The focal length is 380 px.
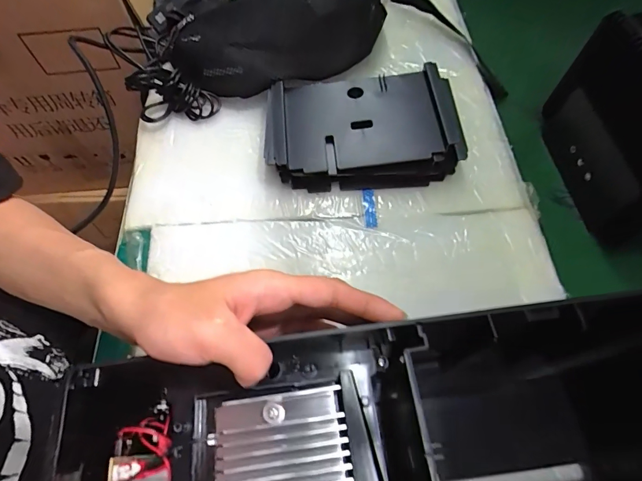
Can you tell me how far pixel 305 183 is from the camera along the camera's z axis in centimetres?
40.6

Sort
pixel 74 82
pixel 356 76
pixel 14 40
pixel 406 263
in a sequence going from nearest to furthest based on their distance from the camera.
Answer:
pixel 406 263 → pixel 356 76 → pixel 14 40 → pixel 74 82

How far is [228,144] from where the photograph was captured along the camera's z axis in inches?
17.73

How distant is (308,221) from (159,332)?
225 mm

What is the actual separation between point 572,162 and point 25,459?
0.544m

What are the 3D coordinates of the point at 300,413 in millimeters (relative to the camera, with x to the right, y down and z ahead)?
(-11, 94, 208)

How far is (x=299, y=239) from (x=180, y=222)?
12.8 centimetres

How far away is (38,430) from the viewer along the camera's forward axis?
0.867 feet

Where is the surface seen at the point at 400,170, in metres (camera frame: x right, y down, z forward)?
(0.083, -0.073, 0.398)

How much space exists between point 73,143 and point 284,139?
496 millimetres

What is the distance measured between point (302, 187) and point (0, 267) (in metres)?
0.262

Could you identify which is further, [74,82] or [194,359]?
[74,82]

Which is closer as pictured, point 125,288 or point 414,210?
point 125,288

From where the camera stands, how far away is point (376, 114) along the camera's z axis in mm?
417

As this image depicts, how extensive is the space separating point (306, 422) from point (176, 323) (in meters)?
0.087

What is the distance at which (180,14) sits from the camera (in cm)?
47.1

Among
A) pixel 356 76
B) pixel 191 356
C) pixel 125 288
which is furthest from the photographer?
pixel 356 76

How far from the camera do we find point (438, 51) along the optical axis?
50.2 cm

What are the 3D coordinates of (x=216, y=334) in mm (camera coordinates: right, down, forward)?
(-51, 46, 187)

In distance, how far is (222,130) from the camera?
461 mm

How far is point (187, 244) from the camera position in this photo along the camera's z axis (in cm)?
40.2

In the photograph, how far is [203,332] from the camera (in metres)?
0.186

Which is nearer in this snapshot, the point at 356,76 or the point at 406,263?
the point at 406,263
